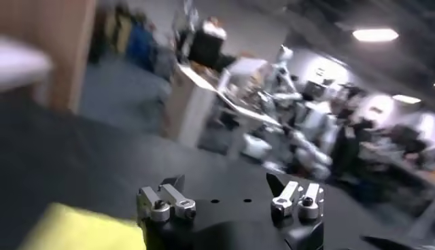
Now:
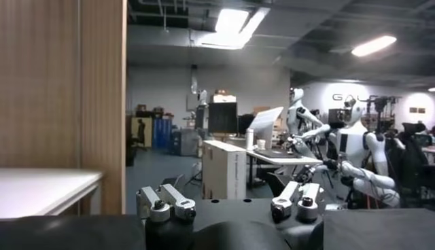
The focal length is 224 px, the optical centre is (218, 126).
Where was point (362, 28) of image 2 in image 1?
[375, 12]
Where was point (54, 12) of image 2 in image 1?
out of view
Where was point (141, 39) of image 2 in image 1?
out of view
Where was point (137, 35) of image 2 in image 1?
out of view
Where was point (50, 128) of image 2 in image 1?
out of view
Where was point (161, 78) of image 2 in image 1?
out of view
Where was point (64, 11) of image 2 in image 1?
out of view
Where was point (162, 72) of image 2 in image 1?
out of view
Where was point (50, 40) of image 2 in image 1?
out of view
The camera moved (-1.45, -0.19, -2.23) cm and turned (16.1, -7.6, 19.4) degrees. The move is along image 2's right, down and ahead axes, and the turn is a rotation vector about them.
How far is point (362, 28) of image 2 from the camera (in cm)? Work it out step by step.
Same point in image 1: (375, 12)
Lens distortion: small
Without the rotation = (375, 12) rotated by (-16.1, 7.6, -19.4) degrees = (362, 29)
Parallax in y = 29 - 28 = 1 px, too small to triangulate
Depth by eye ≈ 498.9 cm
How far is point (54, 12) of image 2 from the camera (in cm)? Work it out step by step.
Same point in image 1: out of view, so can't triangulate
Depth by eye ≈ 123.6 cm
